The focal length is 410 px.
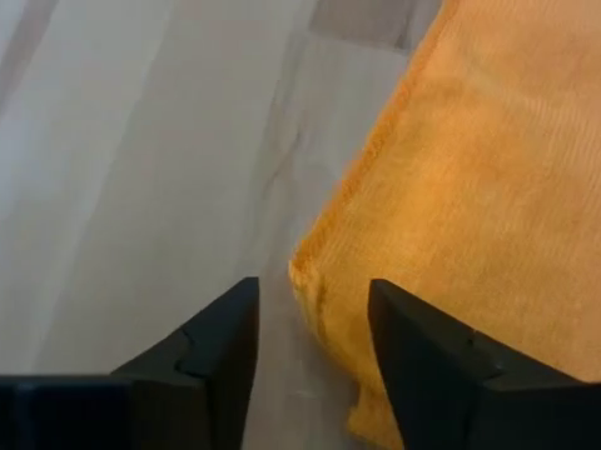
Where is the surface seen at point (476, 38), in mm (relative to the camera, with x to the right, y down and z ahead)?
(65, -69, 151)

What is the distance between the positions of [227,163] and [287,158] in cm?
2.0

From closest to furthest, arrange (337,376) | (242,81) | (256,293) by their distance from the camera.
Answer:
1. (256,293)
2. (337,376)
3. (242,81)

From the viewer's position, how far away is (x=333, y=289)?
12.1cm

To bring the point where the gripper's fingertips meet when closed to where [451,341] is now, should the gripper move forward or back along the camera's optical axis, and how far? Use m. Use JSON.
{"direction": "back", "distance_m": 0.039}

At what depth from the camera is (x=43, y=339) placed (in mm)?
114

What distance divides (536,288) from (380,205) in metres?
0.054

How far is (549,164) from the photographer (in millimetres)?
138

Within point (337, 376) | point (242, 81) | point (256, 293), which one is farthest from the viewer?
point (242, 81)

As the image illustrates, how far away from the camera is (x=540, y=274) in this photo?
12.7 centimetres

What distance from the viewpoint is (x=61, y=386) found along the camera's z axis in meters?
0.033

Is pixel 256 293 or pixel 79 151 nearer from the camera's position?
pixel 256 293

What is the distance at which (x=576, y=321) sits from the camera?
4.87 inches

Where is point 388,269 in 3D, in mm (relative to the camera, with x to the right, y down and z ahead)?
(27, 13, 124)

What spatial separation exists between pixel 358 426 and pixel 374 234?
0.055m

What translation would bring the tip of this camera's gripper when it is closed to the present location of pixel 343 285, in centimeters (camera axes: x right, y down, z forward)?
(0.7, -0.2, 1.2)

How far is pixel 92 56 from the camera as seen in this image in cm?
14.1

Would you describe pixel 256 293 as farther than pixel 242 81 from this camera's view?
No

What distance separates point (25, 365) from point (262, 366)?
0.068 metres

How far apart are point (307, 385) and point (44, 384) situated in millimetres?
91

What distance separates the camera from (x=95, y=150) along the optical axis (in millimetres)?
131

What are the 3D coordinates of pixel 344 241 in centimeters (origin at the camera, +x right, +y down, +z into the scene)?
(1.3, 0.5, 12.5)

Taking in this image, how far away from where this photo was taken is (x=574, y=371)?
0.391 ft

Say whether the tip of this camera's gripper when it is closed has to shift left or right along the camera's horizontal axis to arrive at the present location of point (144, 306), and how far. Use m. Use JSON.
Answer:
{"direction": "left", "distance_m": 0.052}

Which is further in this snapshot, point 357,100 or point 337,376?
point 357,100

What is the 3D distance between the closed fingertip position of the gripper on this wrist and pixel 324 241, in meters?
0.021

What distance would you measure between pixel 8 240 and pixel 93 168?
0.112 ft
